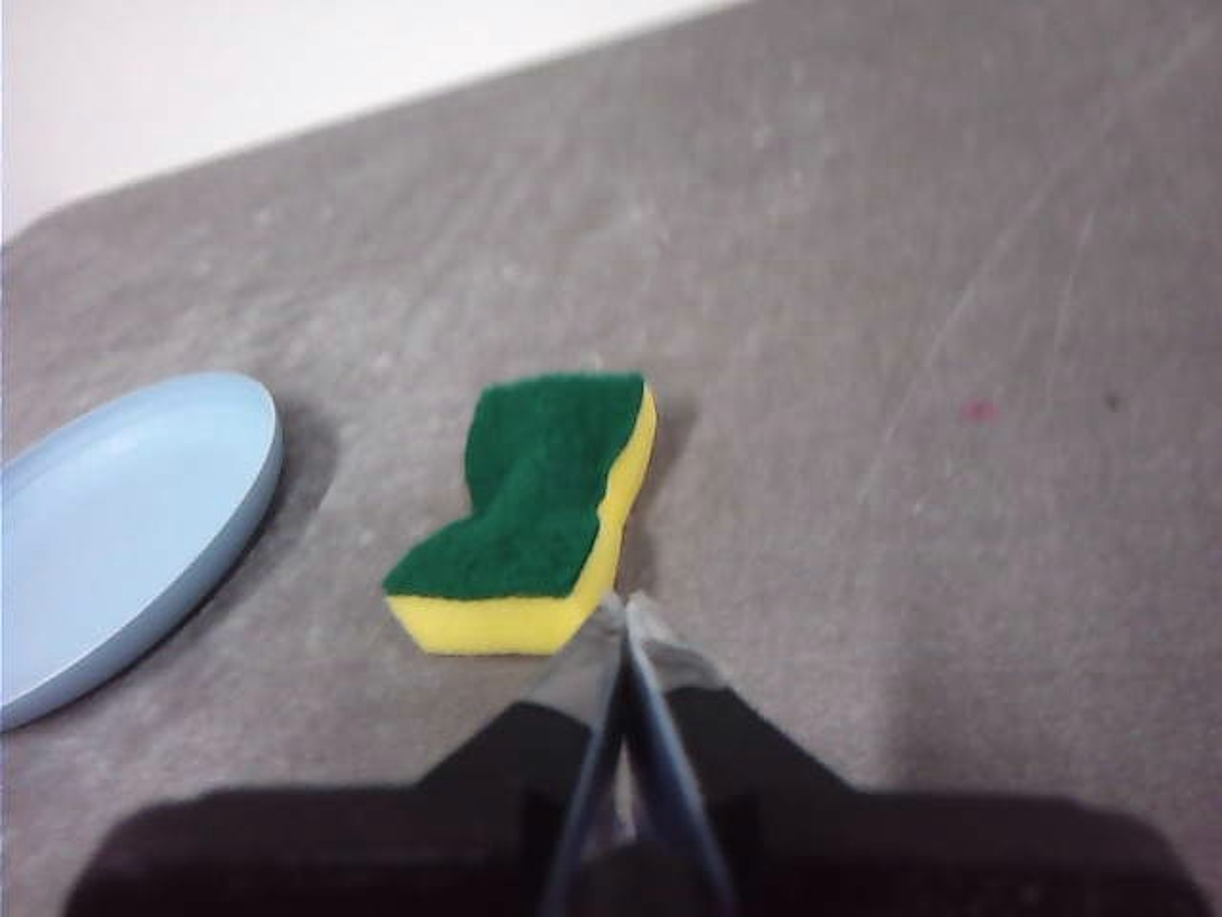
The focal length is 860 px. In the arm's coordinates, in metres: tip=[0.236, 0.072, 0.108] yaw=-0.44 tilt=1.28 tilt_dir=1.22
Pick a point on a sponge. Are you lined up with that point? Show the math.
Sponge: pixel (510, 577)
Going straight down, the gripper lands at: (755, 906)
Gap right in the image ≈ -0.054 m
Gap up in the image ≈ 0.083 m
Image right, in the arm's axes = (cos(yaw), sin(yaw)) = (cos(-0.44), sin(-0.44)) = (0.905, -0.426)
Image up, in the arm's axes = (-sin(yaw), cos(yaw)) = (0.426, 0.905)
Move = gap right · image right + gap up · image up = -0.054 · (0.905, -0.426) + 0.083 · (0.426, 0.905) = (-0.014, 0.098) m
New position = tip + move = (0.236, 0.072) + (-0.014, 0.098) = (0.222, 0.170) m
Distance to move = √((-0.014)² + 0.098²) = 0.099 m
Lined up (within 0.02 m)? 0.099 ≥ 0.02, so no
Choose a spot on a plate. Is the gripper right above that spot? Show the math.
Plate: pixel (134, 507)
Going straight down, the gripper lands at: (755, 906)
Gap right in the image ≈ -0.265 m
Gap up in the image ≈ 0.211 m
Image right, in the arm's axes = (cos(yaw), sin(yaw)) = (cos(-0.44), sin(-0.44)) = (0.905, -0.426)
Image up, in the arm's axes = (-sin(yaw), cos(yaw)) = (0.426, 0.905)
Move = gap right · image right + gap up · image up = -0.265 · (0.905, -0.426) + 0.211 · (0.426, 0.905) = (-0.150, 0.304) m
New position = tip + move = (0.236, 0.072) + (-0.150, 0.304) = (0.086, 0.376) m
Distance to move = √((-0.150)² + 0.304²) = 0.339 m
Lined up (within 0.02 m)? 0.339 ≥ 0.02, so no
